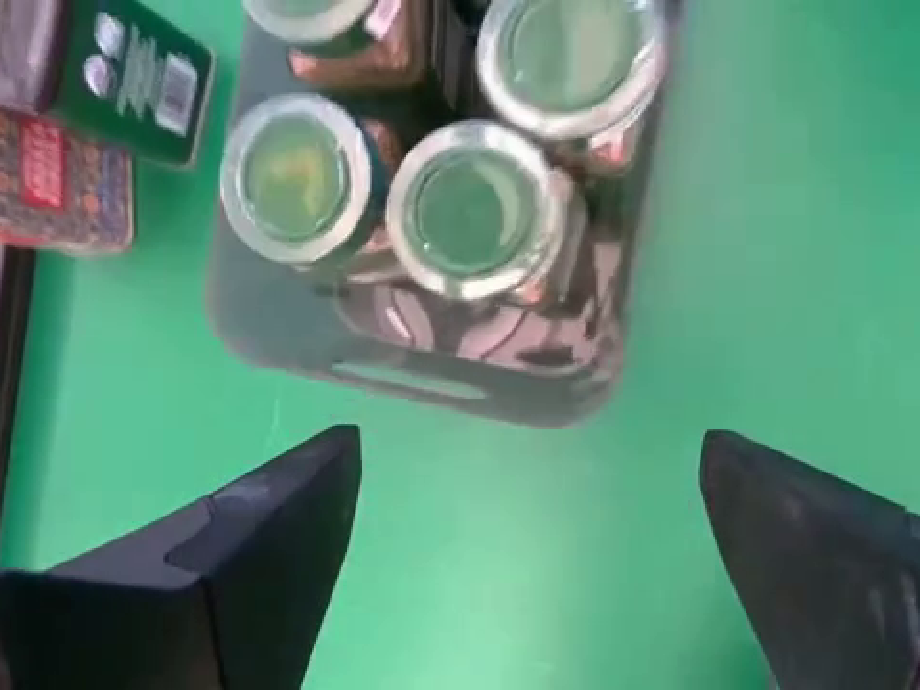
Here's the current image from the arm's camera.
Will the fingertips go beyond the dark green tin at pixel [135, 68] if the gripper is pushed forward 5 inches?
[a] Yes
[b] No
[b]
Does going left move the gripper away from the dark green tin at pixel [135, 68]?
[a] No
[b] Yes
[a]
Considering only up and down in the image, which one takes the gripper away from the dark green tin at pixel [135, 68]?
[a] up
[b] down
[b]
